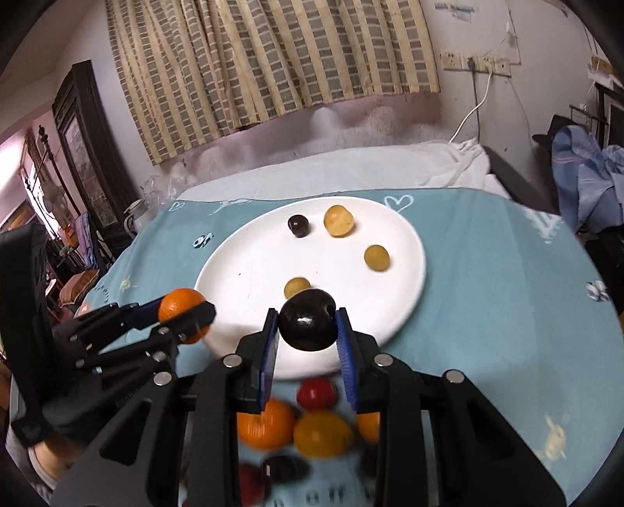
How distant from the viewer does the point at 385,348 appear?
18.4 centimetres

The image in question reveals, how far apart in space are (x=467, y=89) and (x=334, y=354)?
108.2 centimetres

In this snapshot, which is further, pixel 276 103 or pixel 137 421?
pixel 276 103

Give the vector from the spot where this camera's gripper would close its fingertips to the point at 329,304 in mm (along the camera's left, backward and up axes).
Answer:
(-9, 12, 12)

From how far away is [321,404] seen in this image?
14.9cm

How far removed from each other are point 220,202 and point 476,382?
0.574m

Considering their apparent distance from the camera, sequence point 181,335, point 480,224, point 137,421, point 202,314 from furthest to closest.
1. point 480,224
2. point 202,314
3. point 181,335
4. point 137,421

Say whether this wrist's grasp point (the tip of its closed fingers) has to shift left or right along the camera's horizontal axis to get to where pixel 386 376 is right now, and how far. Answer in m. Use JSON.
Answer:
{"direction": "right", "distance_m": 0.023}

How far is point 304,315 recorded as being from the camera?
11.2cm

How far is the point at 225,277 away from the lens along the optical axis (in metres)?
0.299

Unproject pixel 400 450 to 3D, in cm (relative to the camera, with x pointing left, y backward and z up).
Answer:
(-2.1, -3.8, -4.4)

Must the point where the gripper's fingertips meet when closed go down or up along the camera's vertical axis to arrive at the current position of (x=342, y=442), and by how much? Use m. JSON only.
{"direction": "down", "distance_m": 0.082}

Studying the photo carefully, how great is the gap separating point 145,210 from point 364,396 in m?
1.193

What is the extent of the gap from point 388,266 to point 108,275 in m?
0.605

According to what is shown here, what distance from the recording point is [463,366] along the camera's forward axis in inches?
5.44

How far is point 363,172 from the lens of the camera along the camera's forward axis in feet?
1.471

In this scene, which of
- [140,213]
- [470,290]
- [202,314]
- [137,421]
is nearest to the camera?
[137,421]

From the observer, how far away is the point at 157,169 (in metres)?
1.212

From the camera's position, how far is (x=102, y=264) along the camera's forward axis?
1.426 m

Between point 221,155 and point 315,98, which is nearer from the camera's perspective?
point 315,98

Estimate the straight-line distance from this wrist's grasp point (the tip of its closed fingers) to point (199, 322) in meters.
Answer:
0.079

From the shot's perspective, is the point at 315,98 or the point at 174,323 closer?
the point at 174,323

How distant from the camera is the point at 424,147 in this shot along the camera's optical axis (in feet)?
1.476

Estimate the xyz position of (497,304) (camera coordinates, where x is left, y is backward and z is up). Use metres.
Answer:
(-0.162, -0.156, -0.042)

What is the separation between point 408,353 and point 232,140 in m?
1.171

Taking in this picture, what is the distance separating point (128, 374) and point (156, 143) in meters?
1.380

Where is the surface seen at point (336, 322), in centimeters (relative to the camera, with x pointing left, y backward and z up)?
(-1.3, -11.3, -3.3)
